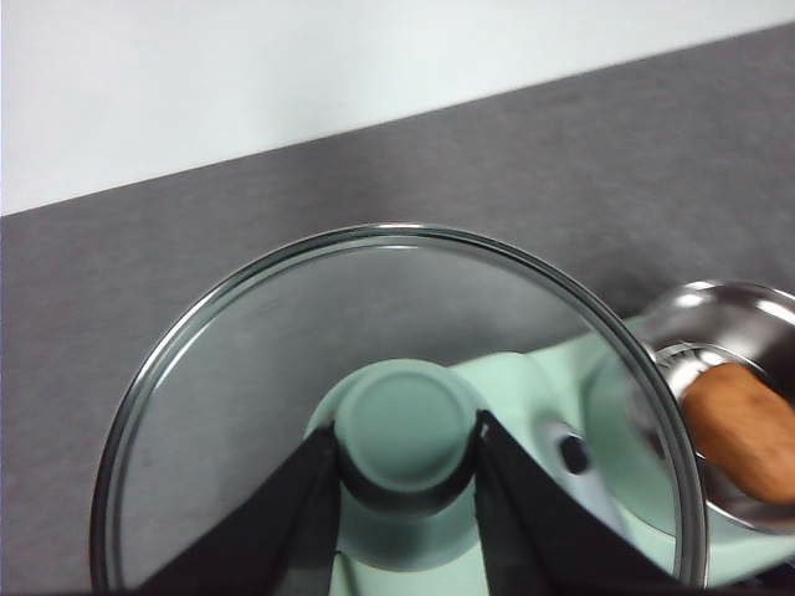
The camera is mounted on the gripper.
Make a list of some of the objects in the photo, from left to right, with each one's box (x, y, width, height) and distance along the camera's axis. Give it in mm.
- metal bowl: [636, 281, 159, 252]; 380 mm
- brown sweet potato: [682, 364, 113, 140]; 330 mm

